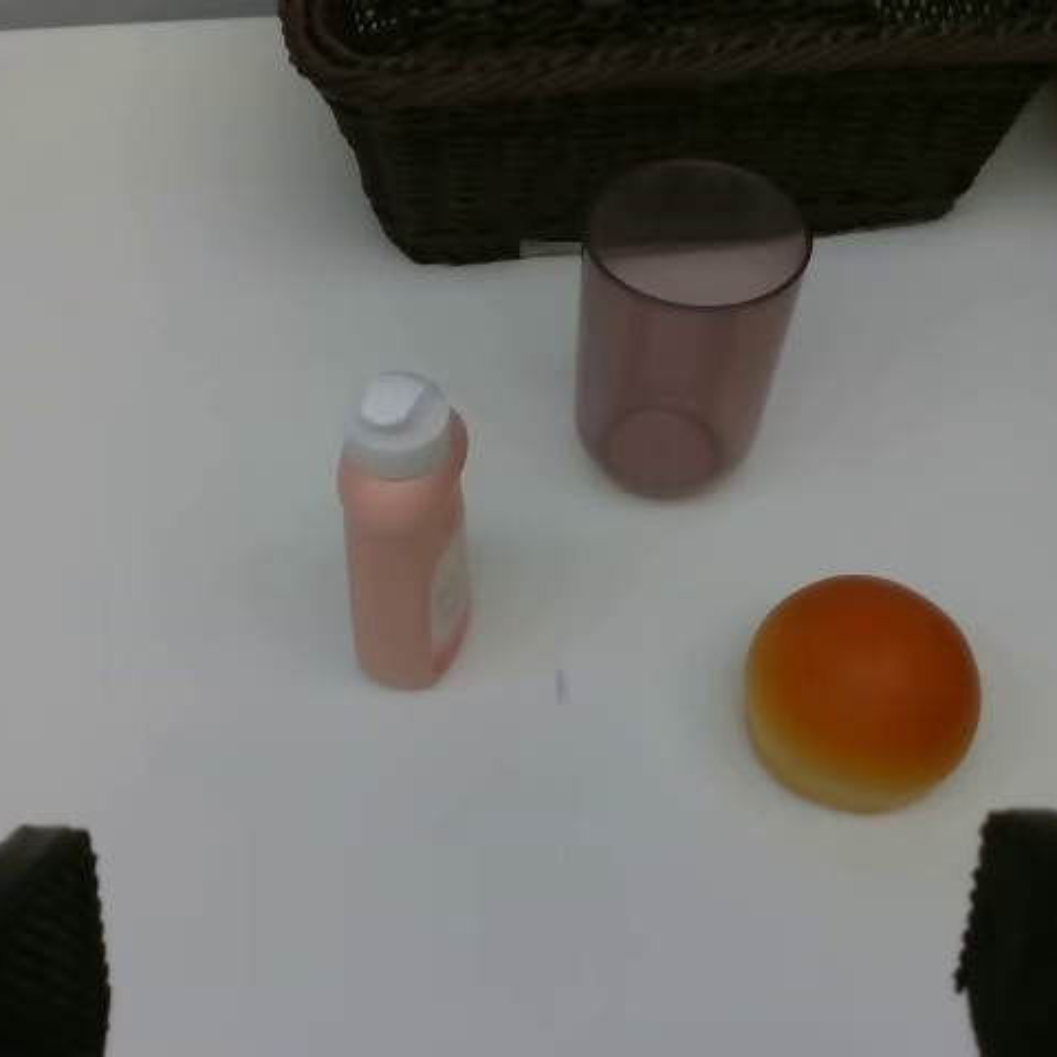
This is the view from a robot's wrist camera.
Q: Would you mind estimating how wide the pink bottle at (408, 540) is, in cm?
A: 3.5 cm
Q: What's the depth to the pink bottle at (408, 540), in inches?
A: 13.9 in
